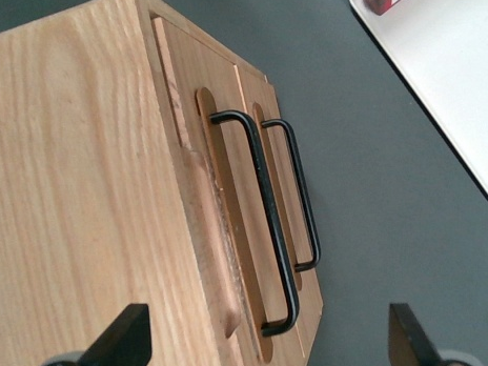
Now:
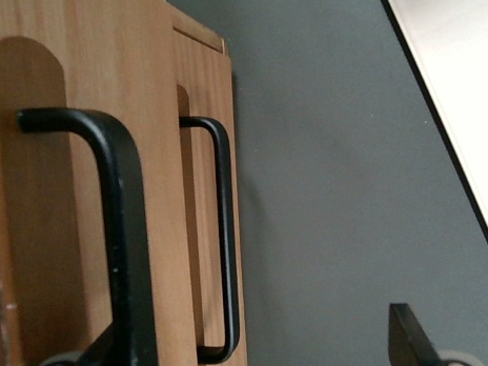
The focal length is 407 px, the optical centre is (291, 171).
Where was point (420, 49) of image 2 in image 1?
[397, 57]
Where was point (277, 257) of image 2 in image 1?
[328, 216]
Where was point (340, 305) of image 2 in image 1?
[378, 241]
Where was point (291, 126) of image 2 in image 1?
[321, 124]
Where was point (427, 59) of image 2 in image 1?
[403, 62]
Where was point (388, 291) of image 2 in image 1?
[410, 223]
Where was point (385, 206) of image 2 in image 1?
[395, 165]
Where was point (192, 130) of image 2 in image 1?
[268, 129]
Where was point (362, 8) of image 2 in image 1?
[354, 38]
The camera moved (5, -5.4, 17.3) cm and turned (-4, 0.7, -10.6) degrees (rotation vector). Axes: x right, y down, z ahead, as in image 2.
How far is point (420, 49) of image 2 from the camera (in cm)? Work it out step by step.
In image 1: (397, 57)
Lens distortion: small
Without the rotation = (397, 57) rotated by (4, -0.7, 10.6) degrees = (416, 48)
Shift in x = 416 - 420 = -4 px, too small to triangulate
Depth ≈ 35.2 cm
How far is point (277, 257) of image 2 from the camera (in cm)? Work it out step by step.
In image 1: (328, 216)
Lens distortion: small
Without the rotation = (328, 216) rotated by (4, -0.7, 10.6) degrees = (317, 193)
Shift in y = 193 - 257 = -64 px
Pixels from centre = 193 - 171 = 22 px
Depth = (focal length × move down - pixels from centre × move ahead) / shift = (407 × (-5.4) - 22 × 17.3) / (-64) = (-2197.8 - 380.6) / (-64) = -2578.4 / (-64) = 40.3 cm
